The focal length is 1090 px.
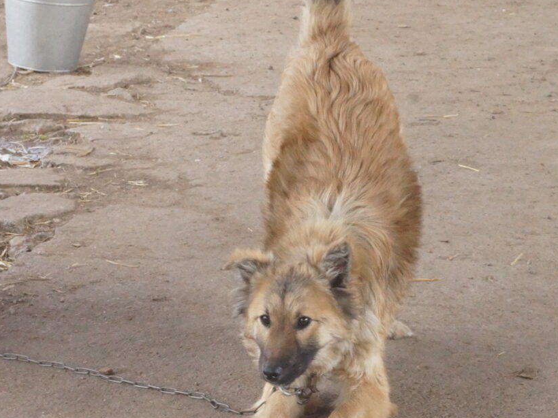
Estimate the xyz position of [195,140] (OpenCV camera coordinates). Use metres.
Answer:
(-0.50, -0.41, 6.56)

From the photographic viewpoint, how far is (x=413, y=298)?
4.60 meters

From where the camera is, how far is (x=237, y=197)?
5.70 meters

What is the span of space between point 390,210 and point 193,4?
22.0 ft

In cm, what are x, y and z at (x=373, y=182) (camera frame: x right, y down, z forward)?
(33, -9, 385)

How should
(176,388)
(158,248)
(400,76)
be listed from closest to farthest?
1. (176,388)
2. (158,248)
3. (400,76)

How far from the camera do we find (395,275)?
376 centimetres

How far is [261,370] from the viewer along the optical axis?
10.6 ft

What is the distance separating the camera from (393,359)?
409 cm

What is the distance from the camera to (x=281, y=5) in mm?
10017

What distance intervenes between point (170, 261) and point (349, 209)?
1.49 m

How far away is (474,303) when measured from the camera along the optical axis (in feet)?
14.8

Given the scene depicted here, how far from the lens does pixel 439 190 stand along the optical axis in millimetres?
5749

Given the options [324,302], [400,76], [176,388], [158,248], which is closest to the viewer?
[324,302]

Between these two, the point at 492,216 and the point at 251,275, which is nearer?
the point at 251,275

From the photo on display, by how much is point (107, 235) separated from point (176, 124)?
177cm

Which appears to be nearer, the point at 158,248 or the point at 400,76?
the point at 158,248

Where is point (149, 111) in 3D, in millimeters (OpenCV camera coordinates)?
(-842, -636, 7130)

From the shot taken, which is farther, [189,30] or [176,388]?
[189,30]

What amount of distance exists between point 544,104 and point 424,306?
10.1 ft

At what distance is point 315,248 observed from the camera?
11.2ft

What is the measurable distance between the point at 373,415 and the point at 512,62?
5.17 metres

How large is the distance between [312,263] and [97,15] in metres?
6.78
